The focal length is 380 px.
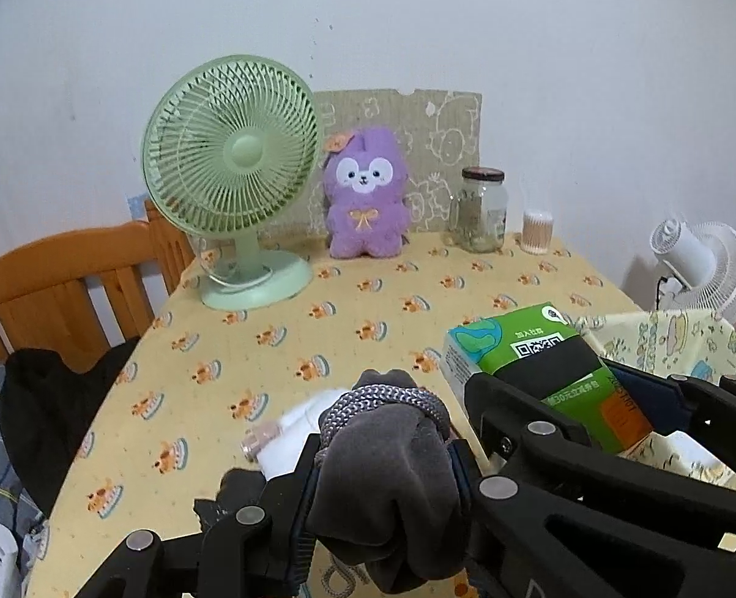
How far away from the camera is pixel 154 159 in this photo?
33.1 cm

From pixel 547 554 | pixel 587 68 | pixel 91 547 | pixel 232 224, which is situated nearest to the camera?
pixel 547 554

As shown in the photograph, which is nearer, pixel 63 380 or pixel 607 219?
pixel 63 380

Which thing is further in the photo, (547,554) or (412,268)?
(412,268)

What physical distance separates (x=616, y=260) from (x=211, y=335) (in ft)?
2.885

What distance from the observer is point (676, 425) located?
0.290 ft

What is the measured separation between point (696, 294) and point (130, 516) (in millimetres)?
997

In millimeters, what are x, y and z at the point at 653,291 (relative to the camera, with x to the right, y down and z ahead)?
(779, -50, 823)

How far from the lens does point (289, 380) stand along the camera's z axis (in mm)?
360

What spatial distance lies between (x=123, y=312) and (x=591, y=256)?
106.7 centimetres

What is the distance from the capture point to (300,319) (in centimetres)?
46.2

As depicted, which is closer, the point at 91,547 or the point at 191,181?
the point at 91,547

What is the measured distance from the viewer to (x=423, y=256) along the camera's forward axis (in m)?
0.617

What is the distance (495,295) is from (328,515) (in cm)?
45.6

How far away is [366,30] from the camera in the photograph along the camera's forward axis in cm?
53.7

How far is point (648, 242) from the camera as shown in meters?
0.756

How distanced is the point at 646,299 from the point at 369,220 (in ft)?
2.653

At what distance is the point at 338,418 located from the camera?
0.318ft

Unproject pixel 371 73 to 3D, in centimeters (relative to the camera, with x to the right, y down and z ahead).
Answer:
(0.1, -39.8, 57.8)

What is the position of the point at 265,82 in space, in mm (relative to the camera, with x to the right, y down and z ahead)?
(-113, -243, 358)

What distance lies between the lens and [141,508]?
22.4 cm

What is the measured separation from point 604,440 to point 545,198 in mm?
719

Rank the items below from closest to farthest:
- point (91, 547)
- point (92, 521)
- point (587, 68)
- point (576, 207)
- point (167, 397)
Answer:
point (91, 547), point (92, 521), point (167, 397), point (587, 68), point (576, 207)
